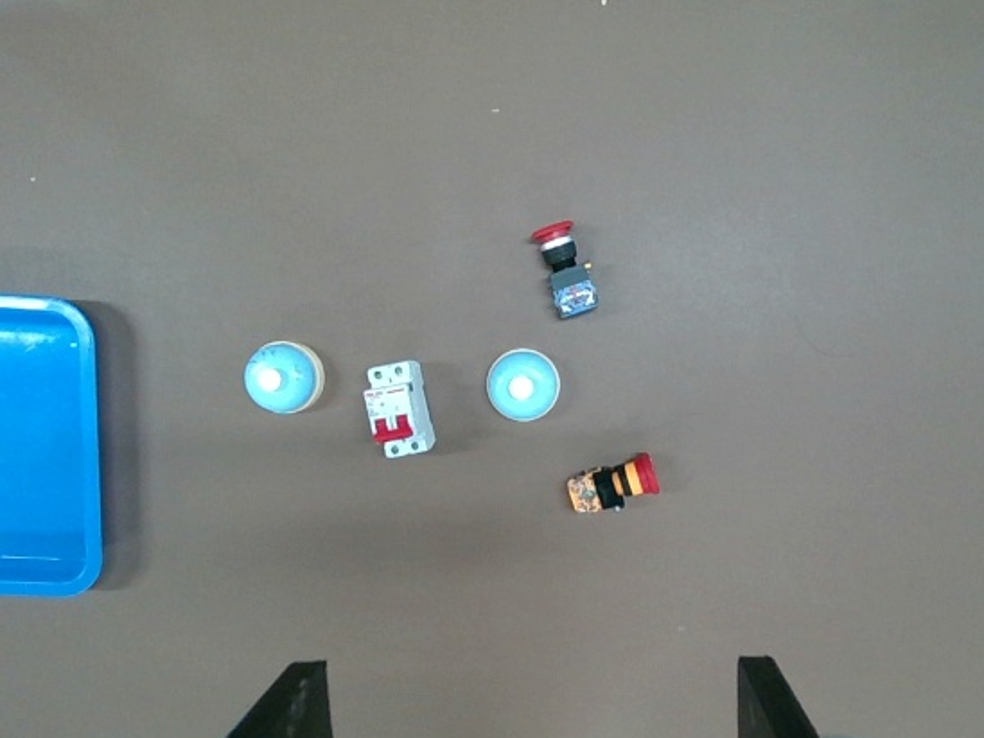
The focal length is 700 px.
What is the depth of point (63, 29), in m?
0.583
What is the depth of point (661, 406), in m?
0.627
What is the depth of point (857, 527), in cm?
64.1
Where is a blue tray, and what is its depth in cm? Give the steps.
Pixel: (49, 424)
Opposite edges: (51, 298), (51, 595)
Apparent span = 595 - 298 = 297 px
True span ~ 26.0 cm
Distance from the camera = focal length * true span / apparent span = 700 * 26.0 / 297 = 61.3 cm
